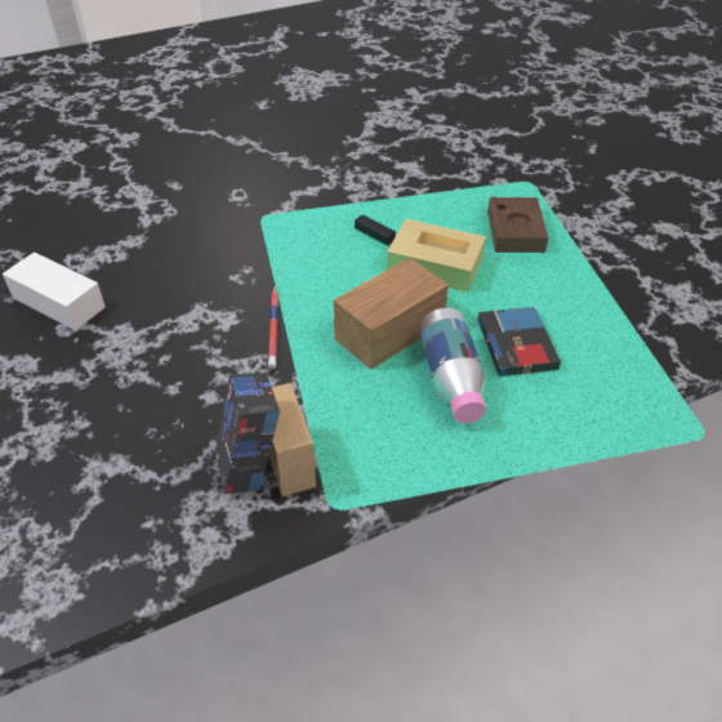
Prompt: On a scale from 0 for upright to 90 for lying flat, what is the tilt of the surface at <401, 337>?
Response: roughly 0 deg

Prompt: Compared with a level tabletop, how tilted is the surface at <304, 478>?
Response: roughly 90 deg

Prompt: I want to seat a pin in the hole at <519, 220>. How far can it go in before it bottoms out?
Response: roughly 6 mm

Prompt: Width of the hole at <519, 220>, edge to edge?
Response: roughly 30 mm

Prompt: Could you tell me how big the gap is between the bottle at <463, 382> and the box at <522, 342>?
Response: roughly 24 mm

